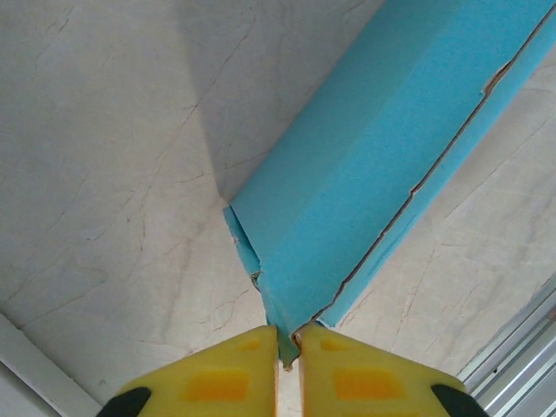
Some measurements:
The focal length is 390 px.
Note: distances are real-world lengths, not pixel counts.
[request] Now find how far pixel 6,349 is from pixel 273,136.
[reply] 18 cm.
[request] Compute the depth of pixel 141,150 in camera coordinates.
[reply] 22 cm.
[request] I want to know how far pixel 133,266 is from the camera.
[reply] 23 cm.
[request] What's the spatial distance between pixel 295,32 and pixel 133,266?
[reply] 17 cm.
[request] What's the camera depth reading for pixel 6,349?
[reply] 20 cm.
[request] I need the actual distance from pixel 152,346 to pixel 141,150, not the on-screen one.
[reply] 12 cm.
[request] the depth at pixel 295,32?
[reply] 22 cm.
